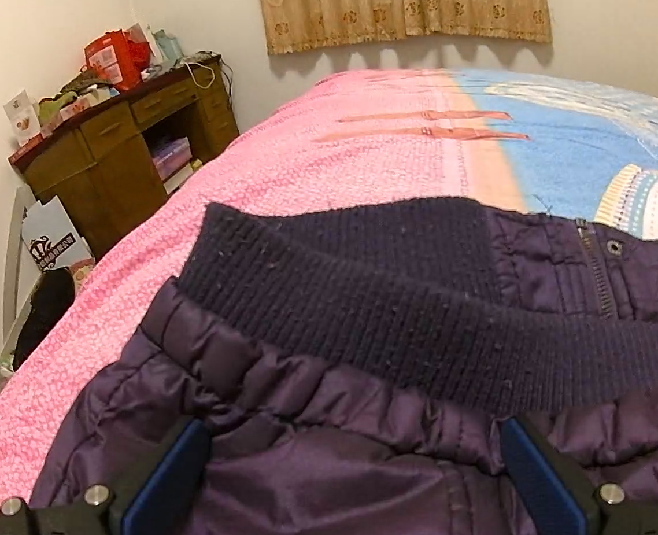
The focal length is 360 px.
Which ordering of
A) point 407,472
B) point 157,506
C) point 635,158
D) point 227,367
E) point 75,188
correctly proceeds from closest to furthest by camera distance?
1. point 157,506
2. point 407,472
3. point 227,367
4. point 635,158
5. point 75,188

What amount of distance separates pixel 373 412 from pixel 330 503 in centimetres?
3.6

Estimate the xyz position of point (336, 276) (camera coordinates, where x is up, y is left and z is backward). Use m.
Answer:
(-0.003, -0.003, -0.138)

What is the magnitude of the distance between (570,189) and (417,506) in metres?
0.287

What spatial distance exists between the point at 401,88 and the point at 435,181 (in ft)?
1.695

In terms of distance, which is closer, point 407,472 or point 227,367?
point 407,472

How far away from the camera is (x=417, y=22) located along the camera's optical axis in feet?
4.532

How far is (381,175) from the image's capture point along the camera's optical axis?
0.318m

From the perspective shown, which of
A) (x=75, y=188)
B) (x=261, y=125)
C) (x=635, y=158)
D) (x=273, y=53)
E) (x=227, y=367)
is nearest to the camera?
(x=227, y=367)

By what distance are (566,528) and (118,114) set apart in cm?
156.7

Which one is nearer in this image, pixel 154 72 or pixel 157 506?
pixel 157 506

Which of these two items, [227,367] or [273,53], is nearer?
[227,367]

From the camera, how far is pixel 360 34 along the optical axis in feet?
4.916

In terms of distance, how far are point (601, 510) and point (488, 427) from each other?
0.064 meters

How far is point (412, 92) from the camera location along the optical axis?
2.139 feet

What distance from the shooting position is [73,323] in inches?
9.23

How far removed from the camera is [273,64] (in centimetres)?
174.6

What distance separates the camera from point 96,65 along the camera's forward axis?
1331mm

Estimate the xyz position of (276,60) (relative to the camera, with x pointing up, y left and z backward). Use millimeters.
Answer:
(1145, 294, -1725)

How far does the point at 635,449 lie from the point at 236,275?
0.168m

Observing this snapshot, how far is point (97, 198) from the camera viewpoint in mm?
1163

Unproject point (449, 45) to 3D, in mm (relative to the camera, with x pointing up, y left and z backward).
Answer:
(1126, -567, -1469)

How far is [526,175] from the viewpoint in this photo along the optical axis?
0.284 m
